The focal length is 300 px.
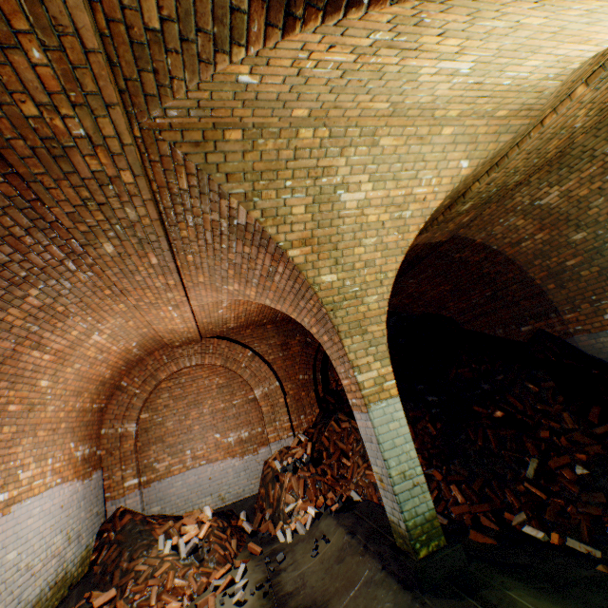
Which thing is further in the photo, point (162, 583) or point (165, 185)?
point (162, 583)

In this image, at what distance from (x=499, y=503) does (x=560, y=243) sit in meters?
4.56

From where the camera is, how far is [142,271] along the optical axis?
13.0 ft

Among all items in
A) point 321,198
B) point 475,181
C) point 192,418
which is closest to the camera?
point 321,198

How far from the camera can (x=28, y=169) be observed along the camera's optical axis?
2180 mm

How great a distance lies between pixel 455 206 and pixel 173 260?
167 inches

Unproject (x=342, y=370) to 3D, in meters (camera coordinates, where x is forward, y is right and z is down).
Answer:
(4.08, 0.52, 0.90)

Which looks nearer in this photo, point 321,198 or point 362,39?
point 362,39

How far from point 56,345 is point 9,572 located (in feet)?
9.45

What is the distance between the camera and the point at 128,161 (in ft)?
7.71

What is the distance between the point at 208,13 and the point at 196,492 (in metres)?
9.00

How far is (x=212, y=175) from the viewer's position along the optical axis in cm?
266

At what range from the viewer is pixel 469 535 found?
4.23 m

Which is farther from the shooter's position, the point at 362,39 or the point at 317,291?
the point at 317,291

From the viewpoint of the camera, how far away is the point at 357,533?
468 cm

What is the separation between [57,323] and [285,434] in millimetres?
5903

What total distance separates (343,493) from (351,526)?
3.63ft

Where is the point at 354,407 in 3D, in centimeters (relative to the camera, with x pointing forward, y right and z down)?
(401, 67, 136)

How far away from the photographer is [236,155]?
103 inches

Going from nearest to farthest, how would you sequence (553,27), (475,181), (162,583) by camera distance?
(553,27), (475,181), (162,583)

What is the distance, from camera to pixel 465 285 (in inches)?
295

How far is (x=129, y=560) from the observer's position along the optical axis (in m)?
5.71

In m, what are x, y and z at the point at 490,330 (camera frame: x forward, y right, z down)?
(7.61, 4.68, 0.65)
